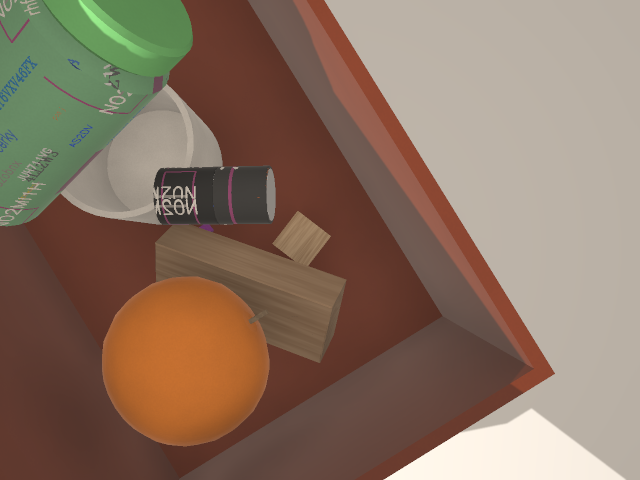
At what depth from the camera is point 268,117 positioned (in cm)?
39.1

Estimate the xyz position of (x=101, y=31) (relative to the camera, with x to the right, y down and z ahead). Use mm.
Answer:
(-70, -67, 204)

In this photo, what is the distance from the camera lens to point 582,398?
1.288ft

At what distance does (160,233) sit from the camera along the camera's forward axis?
391 millimetres

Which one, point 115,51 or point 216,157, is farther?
point 216,157

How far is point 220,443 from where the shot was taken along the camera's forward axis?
15.34 inches

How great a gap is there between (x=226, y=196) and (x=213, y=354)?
71 mm

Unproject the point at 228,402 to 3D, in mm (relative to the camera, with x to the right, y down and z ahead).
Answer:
(-41, 74, 288)

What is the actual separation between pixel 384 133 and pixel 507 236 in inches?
7.50

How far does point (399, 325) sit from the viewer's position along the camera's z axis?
15.36 inches

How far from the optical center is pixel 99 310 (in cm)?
39.0

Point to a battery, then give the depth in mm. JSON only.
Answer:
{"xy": [215, 195], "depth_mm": 274}

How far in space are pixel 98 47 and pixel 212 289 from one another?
133mm

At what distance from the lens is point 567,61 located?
395 mm

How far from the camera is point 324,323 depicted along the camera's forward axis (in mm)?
331

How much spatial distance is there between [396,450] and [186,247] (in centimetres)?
16.8

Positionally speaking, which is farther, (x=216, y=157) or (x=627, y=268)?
(x=627, y=268)

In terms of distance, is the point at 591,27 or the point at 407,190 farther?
the point at 591,27
